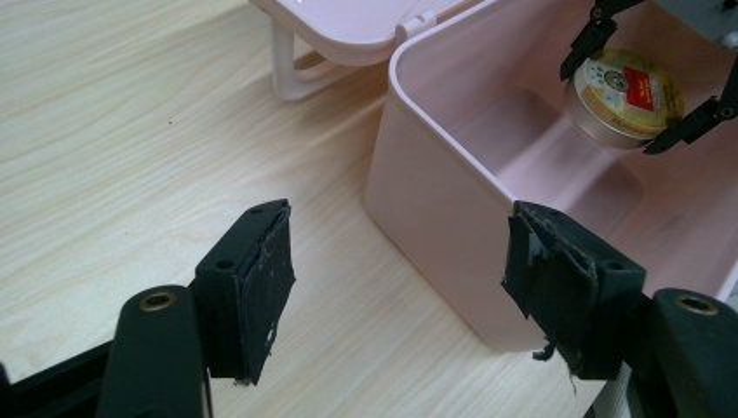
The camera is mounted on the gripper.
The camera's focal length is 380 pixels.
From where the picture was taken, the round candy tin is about 0.241 m away.
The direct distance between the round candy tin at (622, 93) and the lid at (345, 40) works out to 0.184 m.
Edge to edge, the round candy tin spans 0.063 m.
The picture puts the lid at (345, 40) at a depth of 0.180 m.
